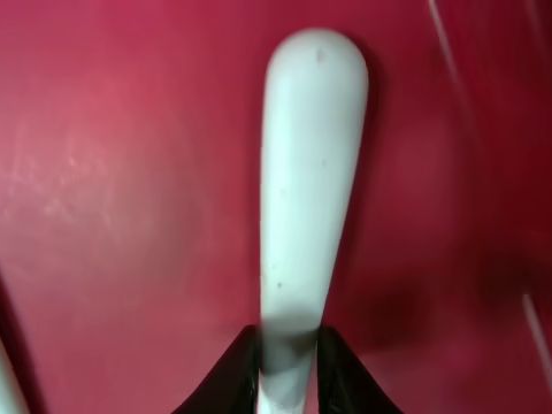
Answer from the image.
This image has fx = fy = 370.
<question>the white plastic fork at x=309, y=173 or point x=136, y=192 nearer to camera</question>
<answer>white plastic fork at x=309, y=173</answer>
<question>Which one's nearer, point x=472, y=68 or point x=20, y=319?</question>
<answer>point x=472, y=68</answer>
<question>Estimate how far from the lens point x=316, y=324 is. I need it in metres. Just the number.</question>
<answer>0.090</answer>
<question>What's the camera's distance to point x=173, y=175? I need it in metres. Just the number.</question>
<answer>0.097</answer>
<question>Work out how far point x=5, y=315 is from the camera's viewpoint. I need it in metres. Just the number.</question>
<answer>0.109</answer>
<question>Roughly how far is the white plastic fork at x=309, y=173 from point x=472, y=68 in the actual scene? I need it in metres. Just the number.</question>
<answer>0.046</answer>
